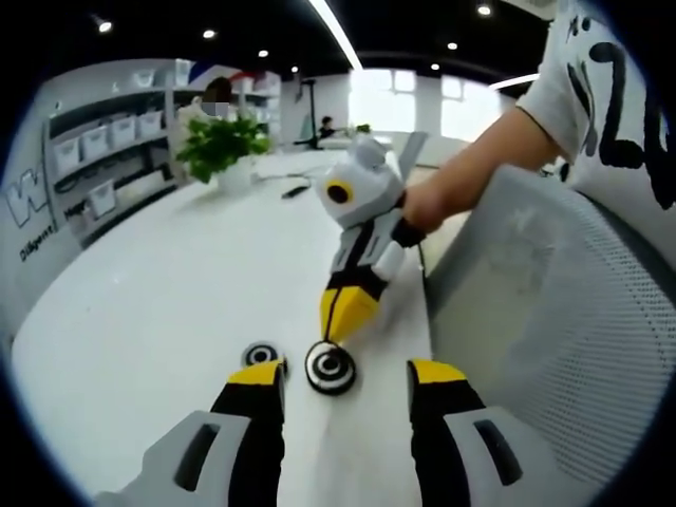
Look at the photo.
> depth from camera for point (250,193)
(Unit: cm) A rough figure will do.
70 centimeters
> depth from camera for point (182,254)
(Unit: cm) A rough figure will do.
38 centimeters
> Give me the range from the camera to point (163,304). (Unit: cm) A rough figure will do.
26 centimeters
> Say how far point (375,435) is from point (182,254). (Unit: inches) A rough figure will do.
18 inches
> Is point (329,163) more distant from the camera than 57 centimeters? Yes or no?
Yes
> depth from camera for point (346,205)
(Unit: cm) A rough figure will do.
23 centimeters
